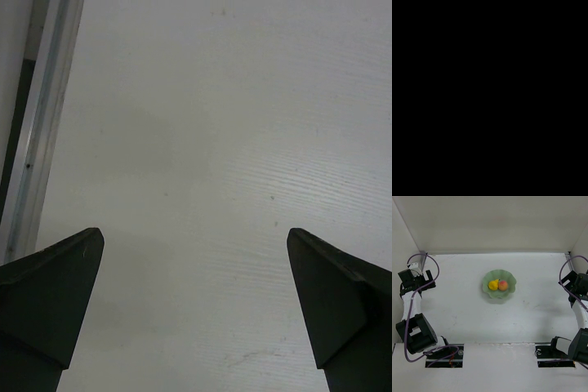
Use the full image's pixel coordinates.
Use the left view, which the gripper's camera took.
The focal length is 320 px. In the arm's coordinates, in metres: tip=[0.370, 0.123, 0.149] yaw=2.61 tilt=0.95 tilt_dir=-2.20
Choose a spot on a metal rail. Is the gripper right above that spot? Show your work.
Metal rail: pixel (43, 122)
Where the gripper would land: (179, 229)
Offset right in the picture ≈ -0.129 m
Offset up in the picture ≈ 0.101 m
Picture right, in the arm's axes = (cos(yaw), sin(yaw)) = (cos(2.61), sin(2.61)) = (-0.862, 0.507)
Picture up, in the arm's axes = (-sin(yaw), cos(yaw)) = (-0.507, -0.862)
Move = offset right · picture right + offset up · picture up = -0.129 · (-0.862, 0.507) + 0.101 · (-0.507, -0.862) = (0.060, -0.152) m
Goal = tip + move = (0.370, 0.123) + (0.060, -0.152) = (0.430, -0.029) m
Distance to move = √(0.060² + (-0.152)²) = 0.163 m
Lined up (within 0.02 m)? 0.163 ≥ 0.02, so no
